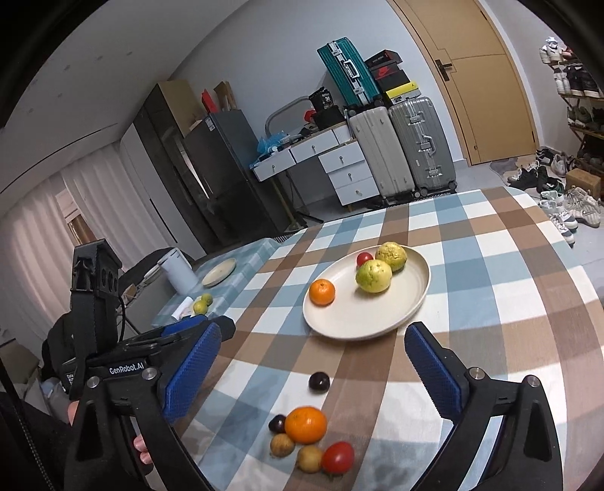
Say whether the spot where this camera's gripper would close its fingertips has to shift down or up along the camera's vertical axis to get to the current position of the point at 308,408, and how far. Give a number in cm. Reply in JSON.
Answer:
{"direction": "down", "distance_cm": 11.0}

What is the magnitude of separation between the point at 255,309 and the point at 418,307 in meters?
0.334

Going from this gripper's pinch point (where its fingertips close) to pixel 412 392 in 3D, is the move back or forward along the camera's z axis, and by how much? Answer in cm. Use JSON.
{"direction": "forward", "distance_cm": 6.3}

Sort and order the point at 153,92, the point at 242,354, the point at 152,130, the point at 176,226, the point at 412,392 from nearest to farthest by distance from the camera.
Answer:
the point at 412,392
the point at 242,354
the point at 153,92
the point at 152,130
the point at 176,226

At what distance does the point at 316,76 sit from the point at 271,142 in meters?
0.820

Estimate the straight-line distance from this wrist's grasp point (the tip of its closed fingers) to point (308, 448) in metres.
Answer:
0.142

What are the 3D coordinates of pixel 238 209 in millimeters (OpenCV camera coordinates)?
(-780, -548, 2294)

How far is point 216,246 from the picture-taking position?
113.11 inches

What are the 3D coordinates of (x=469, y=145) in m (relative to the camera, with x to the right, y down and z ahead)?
(1.498, -1.108, 1.634)

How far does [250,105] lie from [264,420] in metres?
2.699

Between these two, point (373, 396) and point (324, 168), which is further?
point (324, 168)

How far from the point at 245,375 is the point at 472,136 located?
8.052 ft

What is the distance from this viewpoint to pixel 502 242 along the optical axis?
283 millimetres

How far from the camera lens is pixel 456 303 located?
0.828 ft

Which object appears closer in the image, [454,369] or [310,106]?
[454,369]

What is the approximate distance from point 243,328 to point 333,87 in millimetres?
2230

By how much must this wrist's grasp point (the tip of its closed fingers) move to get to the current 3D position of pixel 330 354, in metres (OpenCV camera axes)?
(0.023, 0.085, 0.157)

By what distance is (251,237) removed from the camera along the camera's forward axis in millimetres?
2483

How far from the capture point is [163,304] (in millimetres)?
1154

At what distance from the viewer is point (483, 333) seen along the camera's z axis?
19.7 cm

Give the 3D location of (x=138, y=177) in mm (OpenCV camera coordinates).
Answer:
(-2599, -1252, 2569)

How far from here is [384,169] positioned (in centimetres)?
163.8

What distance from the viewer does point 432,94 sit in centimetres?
148.6

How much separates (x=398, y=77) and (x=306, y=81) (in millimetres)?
936

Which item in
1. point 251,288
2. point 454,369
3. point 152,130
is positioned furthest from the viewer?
point 152,130

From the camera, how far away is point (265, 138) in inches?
86.11

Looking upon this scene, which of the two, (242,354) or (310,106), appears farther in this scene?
(310,106)
